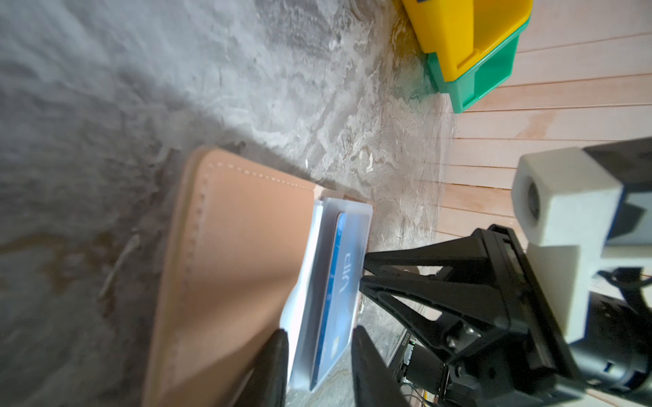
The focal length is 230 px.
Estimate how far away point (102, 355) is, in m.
0.06
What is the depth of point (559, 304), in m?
0.12
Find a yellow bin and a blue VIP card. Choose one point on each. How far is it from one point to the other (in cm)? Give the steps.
Yellow bin: at (460, 28), depth: about 16.1 cm
Blue VIP card: at (349, 246), depth: about 13.2 cm
Difference in the image plane: about 16.2 cm
Depth difference = 16.1 - 13.2 = 2.9 cm
Total distance = sqrt(difference in the image plane^2 + depth difference^2) = sqrt(16.2^2 + 2.9^2) = 16.5 cm
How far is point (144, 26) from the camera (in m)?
0.05
